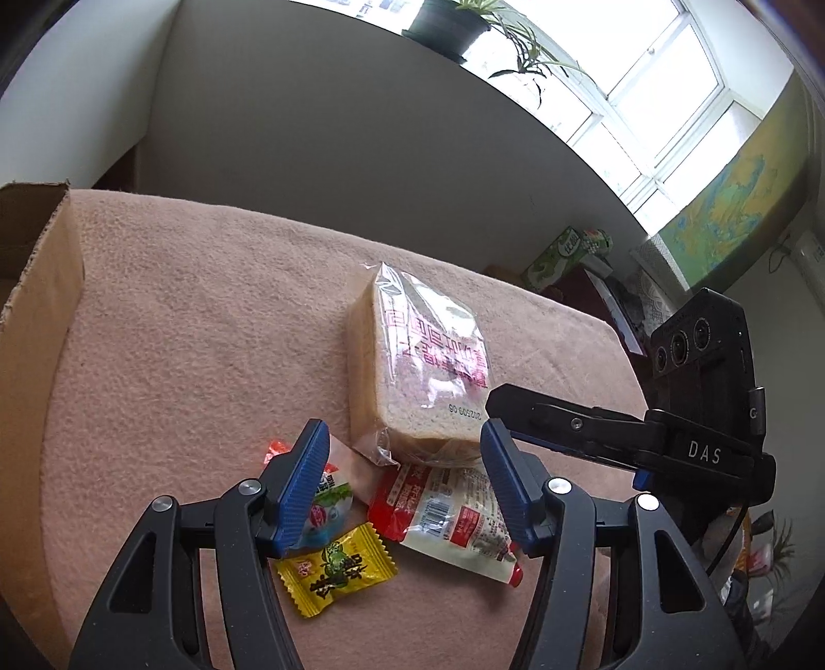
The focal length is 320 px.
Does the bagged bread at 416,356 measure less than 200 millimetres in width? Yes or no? yes
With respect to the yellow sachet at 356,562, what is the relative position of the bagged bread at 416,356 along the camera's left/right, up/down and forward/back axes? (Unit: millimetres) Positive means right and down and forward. [26, -85, 43]
